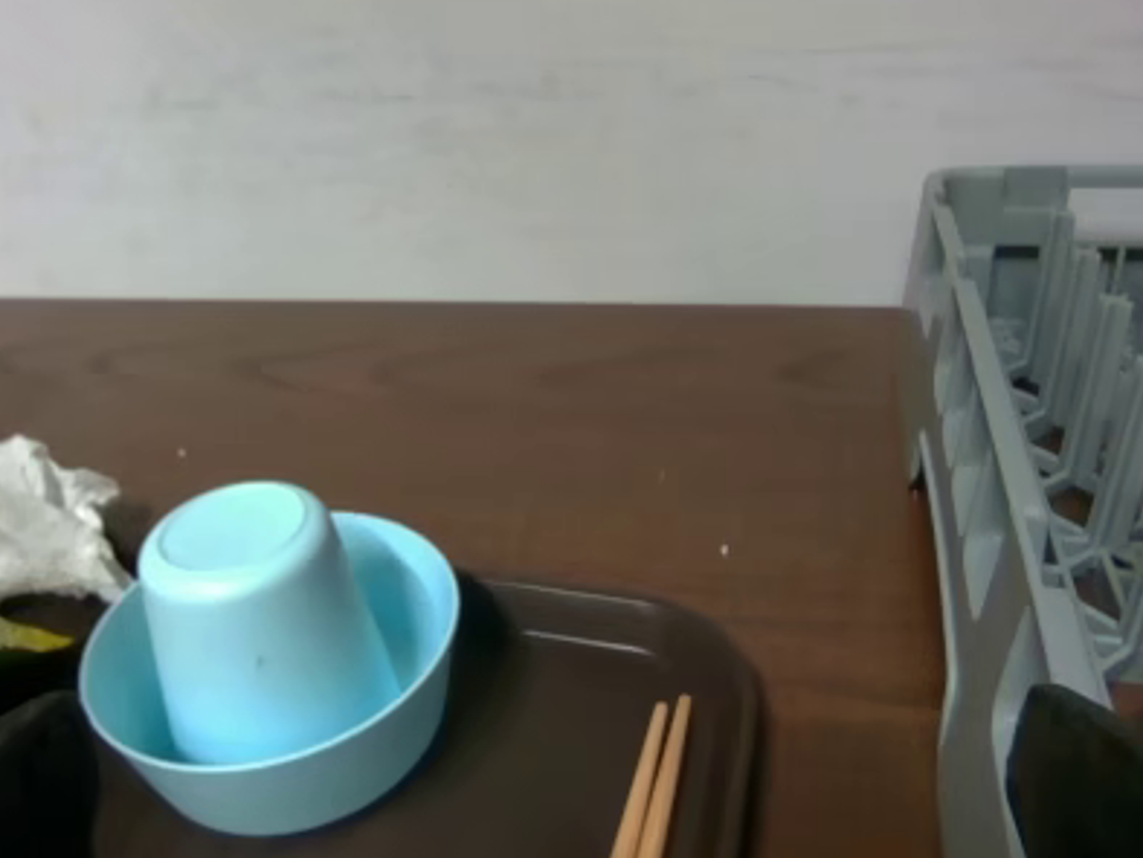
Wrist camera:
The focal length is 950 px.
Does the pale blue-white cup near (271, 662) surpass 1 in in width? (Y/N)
Y
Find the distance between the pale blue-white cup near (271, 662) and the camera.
10.5 in
